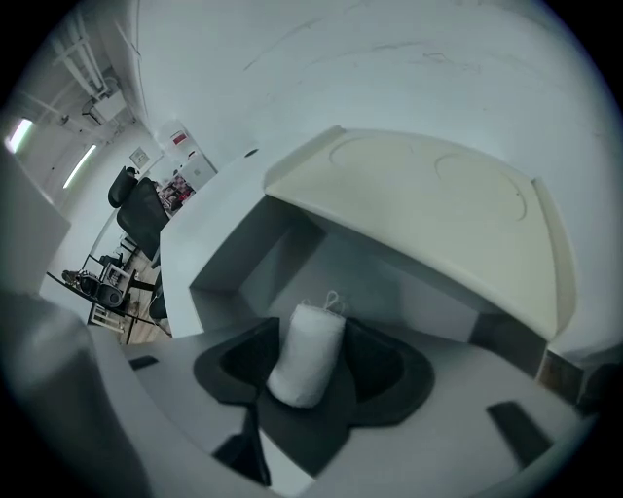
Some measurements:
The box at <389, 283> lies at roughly 114mm from the camera.
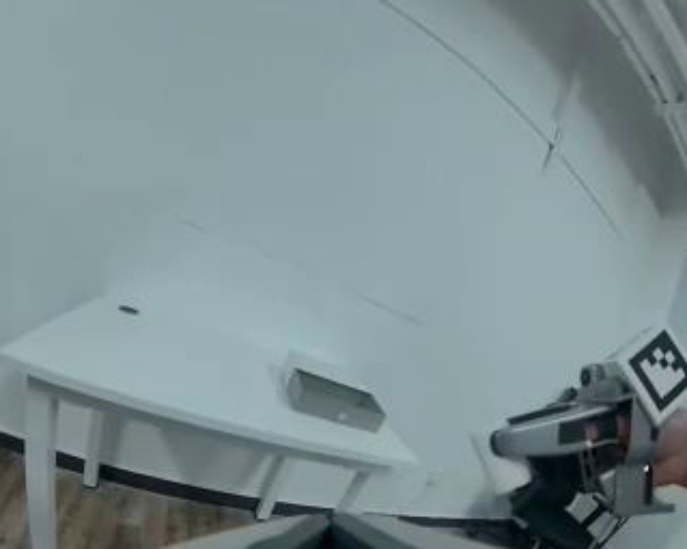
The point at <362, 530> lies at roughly 80mm from the camera.
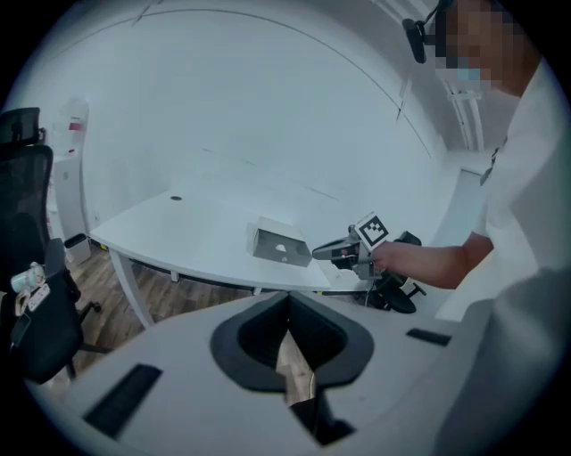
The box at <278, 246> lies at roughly 538mm from the camera.
